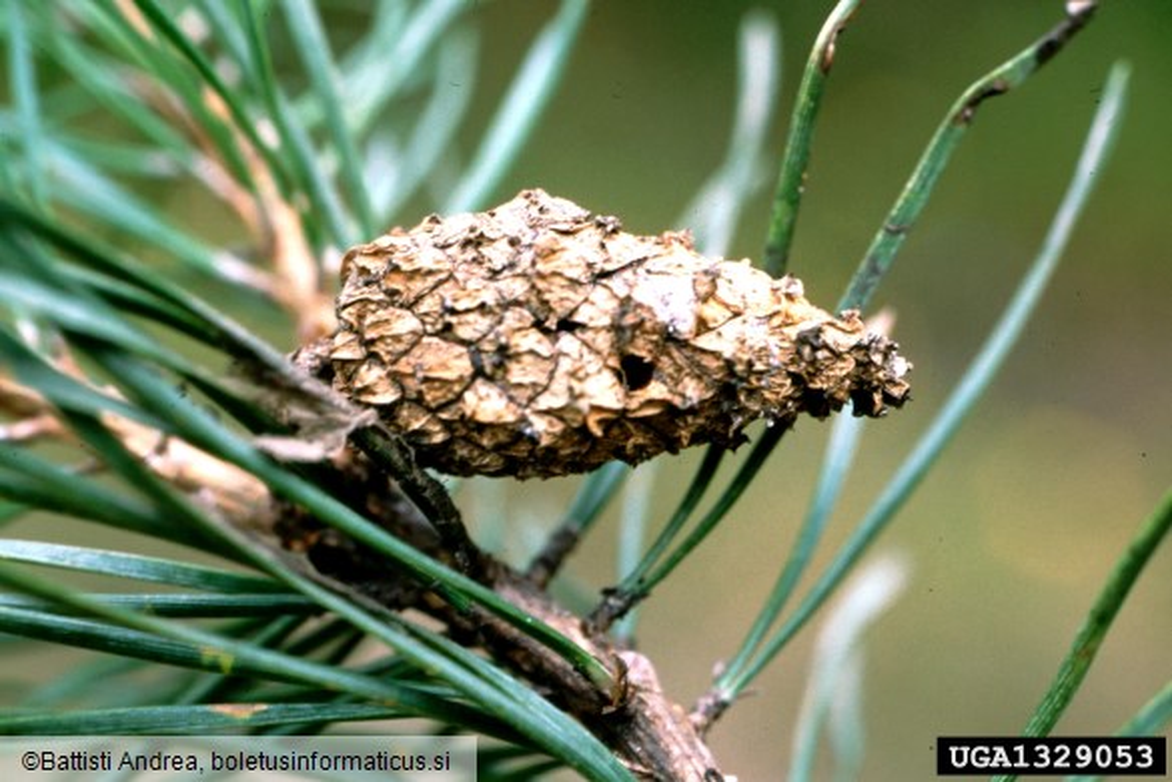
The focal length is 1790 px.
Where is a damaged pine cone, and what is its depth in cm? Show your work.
Position in the image: (581, 341)
Edge pixels: (311, 347), (906, 365)
Size in the image = √((906 − 311)² + (365 − 347)²) = 595 px
Physical size ≈ 4.4 cm
Distance = focal length × physical size / size in the image = 1790 × 4.4 / 595 = 13.2 cm
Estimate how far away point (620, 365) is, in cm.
13.2
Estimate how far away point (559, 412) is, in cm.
13.0
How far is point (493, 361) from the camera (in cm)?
13.1
